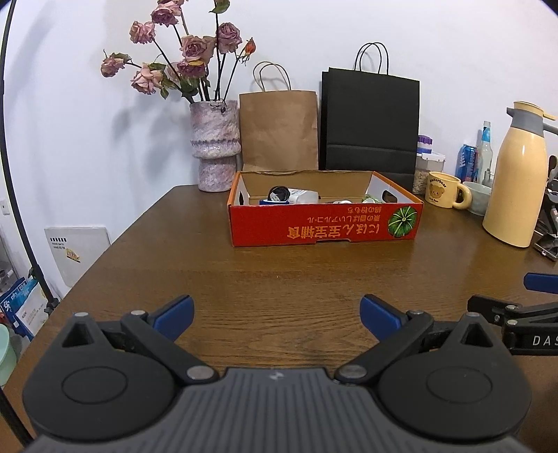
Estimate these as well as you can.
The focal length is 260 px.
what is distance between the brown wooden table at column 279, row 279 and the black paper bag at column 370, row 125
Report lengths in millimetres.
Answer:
It comes to 477 mm.
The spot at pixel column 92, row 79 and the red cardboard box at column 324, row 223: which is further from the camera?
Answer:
The spot at pixel column 92, row 79, it's more distant.
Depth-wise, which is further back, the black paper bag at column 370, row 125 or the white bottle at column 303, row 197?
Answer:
The black paper bag is further away.
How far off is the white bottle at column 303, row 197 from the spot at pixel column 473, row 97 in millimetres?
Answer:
Approximately 745 mm.
